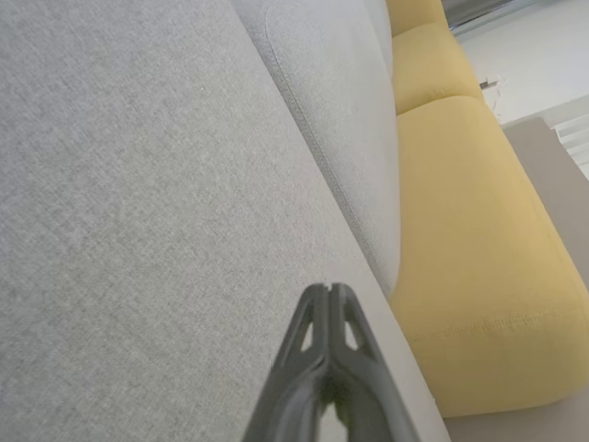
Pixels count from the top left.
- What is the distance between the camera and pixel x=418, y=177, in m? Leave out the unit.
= 1.189
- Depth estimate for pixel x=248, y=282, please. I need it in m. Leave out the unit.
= 0.240
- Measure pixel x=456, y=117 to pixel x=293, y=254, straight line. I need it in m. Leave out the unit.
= 1.284
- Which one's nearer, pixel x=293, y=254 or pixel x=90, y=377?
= pixel x=90, y=377
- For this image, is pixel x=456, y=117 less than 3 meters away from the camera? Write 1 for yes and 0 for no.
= 1
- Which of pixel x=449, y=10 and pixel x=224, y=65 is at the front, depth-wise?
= pixel x=224, y=65
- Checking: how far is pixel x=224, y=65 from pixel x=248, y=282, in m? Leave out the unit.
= 0.163
